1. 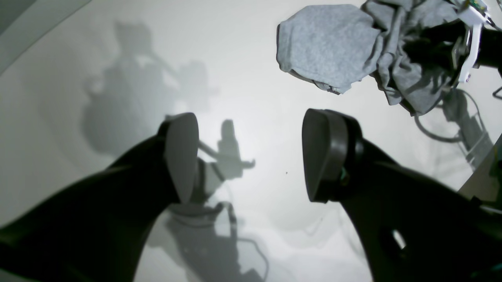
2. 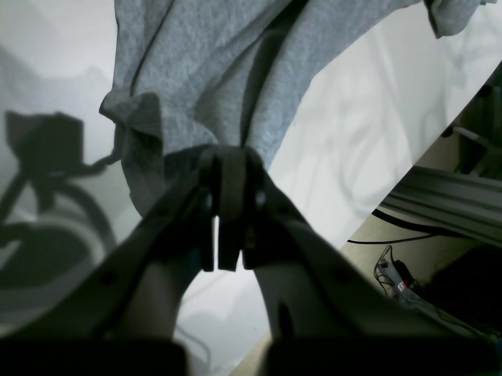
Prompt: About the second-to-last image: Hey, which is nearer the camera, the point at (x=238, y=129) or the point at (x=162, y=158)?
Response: The point at (x=162, y=158)

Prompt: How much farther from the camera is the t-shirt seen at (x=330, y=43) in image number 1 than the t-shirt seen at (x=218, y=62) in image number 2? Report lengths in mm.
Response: 153 mm

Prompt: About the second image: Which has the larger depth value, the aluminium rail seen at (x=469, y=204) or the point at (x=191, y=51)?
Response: The aluminium rail seen at (x=469, y=204)

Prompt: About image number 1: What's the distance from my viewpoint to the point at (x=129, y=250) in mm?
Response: About 67 mm

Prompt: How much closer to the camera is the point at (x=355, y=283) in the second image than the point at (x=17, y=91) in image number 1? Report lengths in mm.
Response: 268 mm

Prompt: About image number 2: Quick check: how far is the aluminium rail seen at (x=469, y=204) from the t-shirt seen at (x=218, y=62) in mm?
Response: About 390 mm

